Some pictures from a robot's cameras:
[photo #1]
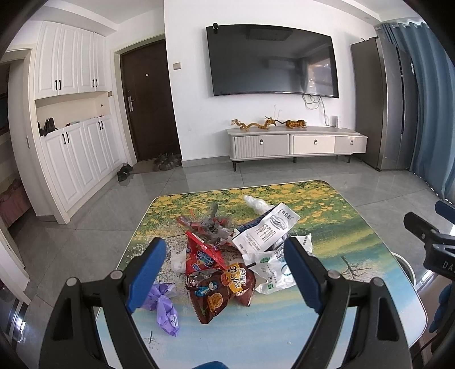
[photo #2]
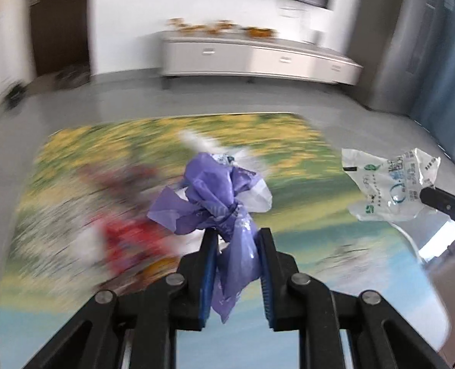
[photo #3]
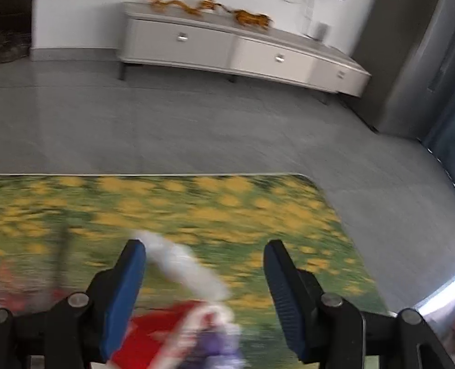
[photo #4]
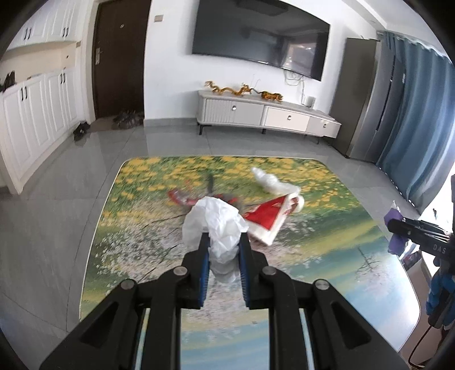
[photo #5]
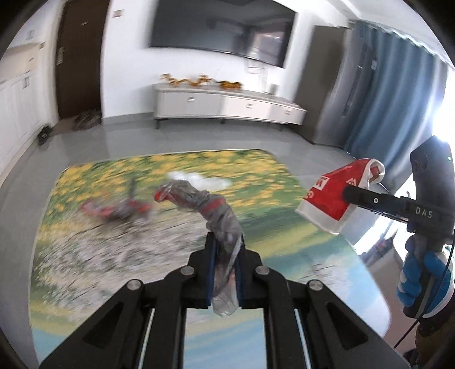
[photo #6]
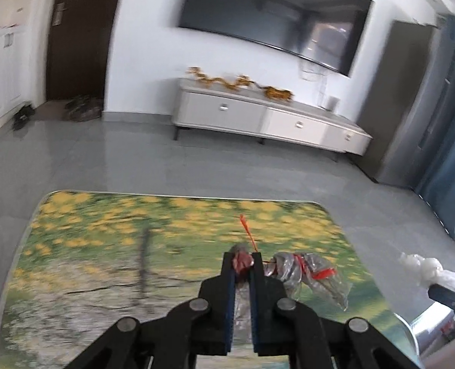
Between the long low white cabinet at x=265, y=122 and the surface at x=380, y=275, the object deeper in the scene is the long low white cabinet at x=265, y=122.
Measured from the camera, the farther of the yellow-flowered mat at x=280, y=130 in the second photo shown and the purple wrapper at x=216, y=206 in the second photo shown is the yellow-flowered mat.
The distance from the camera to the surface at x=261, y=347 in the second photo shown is 0.19 m.
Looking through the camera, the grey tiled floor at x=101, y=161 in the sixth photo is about 1.26 m away.
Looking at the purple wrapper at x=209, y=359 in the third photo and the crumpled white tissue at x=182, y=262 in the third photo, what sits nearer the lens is the purple wrapper.
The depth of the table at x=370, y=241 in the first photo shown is 0.28 m.
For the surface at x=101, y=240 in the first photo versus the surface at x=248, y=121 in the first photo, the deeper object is the surface at x=248, y=121 in the first photo.
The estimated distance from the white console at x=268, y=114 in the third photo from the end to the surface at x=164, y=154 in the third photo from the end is 1.09 m.
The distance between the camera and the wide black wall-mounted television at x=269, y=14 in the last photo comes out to 1.42 m.
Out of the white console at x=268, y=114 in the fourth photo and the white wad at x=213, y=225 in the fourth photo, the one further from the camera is the white console.
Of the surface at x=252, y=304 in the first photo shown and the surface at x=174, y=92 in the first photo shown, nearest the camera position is the surface at x=252, y=304 in the first photo shown.
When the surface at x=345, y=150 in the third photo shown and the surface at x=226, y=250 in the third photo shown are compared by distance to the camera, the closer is the surface at x=226, y=250 in the third photo shown.
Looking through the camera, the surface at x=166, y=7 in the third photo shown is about 1.39 m away.
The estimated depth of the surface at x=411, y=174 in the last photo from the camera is 1.98 m.
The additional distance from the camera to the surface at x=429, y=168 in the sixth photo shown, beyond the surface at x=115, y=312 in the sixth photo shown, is 1.72 m.
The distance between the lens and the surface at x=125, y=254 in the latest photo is 0.30 m.
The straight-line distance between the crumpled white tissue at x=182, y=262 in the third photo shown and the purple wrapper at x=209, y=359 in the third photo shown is 0.10 m.
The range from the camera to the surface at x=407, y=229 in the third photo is 1.26 m.
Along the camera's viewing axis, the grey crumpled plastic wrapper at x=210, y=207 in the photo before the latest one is 0.13 m out.
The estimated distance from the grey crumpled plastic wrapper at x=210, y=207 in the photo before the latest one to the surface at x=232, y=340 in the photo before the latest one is 0.17 m.
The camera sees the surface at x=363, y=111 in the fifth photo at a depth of 1.77 m.
